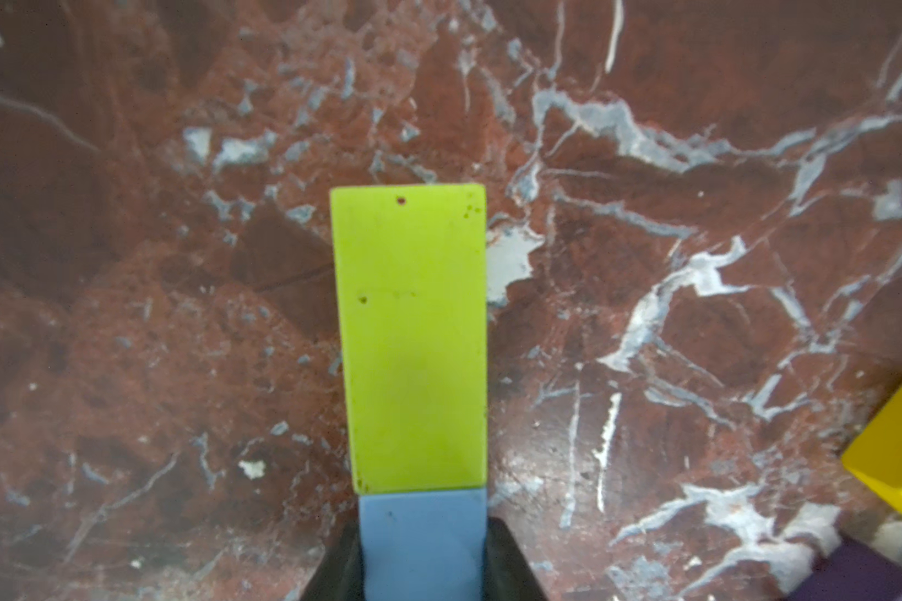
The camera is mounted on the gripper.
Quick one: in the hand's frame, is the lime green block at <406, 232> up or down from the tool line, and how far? 2.8 in up.
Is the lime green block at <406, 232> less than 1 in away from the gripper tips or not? No.
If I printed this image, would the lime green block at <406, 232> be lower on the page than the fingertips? No.
